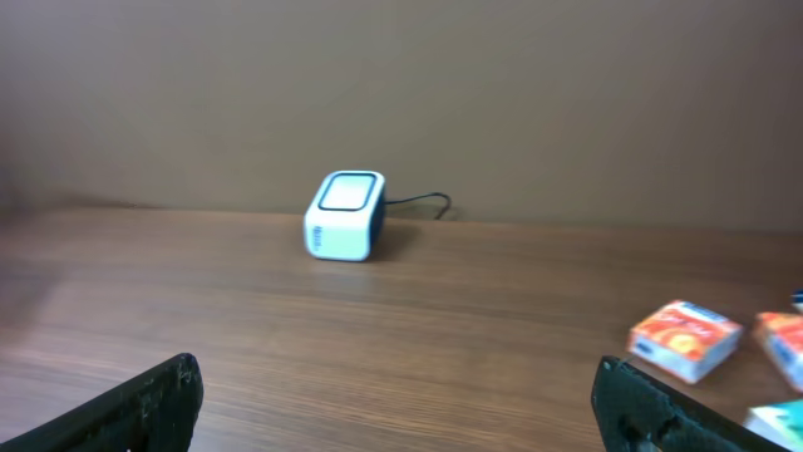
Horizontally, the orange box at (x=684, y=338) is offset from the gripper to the right.
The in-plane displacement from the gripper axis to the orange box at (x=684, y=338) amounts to 9.1 in right and 5.8 in down.
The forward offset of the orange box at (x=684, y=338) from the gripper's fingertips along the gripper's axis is 7.4 in.
